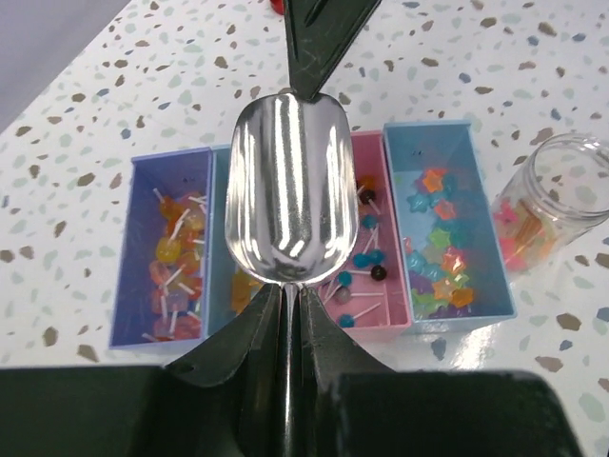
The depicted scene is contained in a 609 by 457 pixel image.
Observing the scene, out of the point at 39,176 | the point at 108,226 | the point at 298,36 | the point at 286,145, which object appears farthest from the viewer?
the point at 39,176

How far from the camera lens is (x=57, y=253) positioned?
0.387 meters

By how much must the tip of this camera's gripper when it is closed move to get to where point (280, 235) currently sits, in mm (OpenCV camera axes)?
(-4, -23, 0)

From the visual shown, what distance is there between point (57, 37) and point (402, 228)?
0.525 metres

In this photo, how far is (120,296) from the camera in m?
0.290

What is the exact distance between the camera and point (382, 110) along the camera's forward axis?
418 millimetres

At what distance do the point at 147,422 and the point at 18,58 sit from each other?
0.616 meters

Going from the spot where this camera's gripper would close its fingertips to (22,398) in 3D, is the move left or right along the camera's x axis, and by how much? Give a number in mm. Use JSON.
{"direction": "left", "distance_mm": 16}

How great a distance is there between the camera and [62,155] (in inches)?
17.23

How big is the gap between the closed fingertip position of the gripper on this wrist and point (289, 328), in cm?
2.9

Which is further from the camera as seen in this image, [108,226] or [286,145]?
[108,226]

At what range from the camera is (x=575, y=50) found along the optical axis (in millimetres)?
425

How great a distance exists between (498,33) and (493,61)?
46 millimetres

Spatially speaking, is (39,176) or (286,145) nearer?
(286,145)

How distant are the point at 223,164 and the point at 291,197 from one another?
0.204 meters

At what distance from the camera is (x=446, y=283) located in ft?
1.069

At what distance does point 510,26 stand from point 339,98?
0.234m

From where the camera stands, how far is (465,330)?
0.309m

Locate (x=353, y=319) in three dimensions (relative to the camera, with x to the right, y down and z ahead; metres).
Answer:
(0.037, 0.076, 0.320)

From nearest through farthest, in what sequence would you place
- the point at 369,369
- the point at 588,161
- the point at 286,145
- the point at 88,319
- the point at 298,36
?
1. the point at 369,369
2. the point at 286,145
3. the point at 298,36
4. the point at 588,161
5. the point at 88,319

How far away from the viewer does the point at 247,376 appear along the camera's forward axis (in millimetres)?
70

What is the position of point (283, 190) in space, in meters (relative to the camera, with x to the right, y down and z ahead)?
(-0.012, -0.017, 0.156)

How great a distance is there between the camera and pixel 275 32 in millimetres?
483

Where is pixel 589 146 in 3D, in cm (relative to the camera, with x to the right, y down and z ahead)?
(19.0, -5.8, 25.0)

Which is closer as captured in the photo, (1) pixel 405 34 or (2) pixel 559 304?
(2) pixel 559 304

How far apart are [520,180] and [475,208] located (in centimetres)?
5.6

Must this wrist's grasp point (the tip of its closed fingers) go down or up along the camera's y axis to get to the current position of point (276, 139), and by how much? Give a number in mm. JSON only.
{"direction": "up", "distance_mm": 66}
